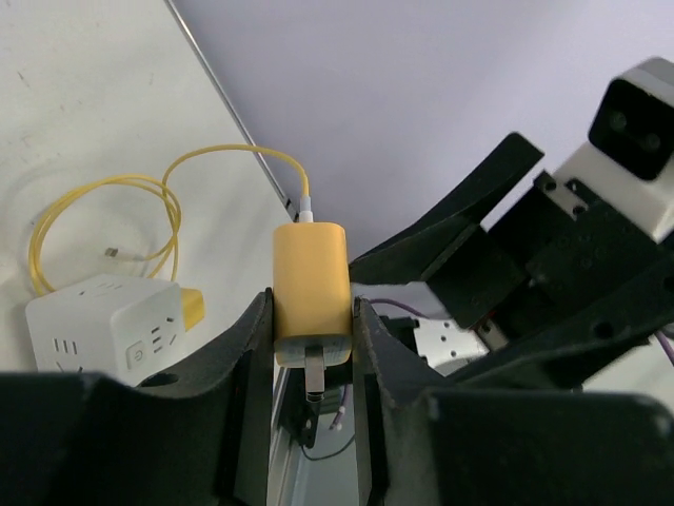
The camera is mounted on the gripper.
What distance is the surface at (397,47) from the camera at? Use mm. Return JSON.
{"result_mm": 562}
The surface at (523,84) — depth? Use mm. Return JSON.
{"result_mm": 570}
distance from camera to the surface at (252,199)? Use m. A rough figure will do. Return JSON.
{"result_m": 0.56}
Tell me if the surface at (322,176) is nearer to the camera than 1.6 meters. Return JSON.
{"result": true}
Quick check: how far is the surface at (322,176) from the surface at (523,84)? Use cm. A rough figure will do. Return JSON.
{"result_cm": 33}
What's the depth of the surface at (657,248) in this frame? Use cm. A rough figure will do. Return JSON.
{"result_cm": 18}
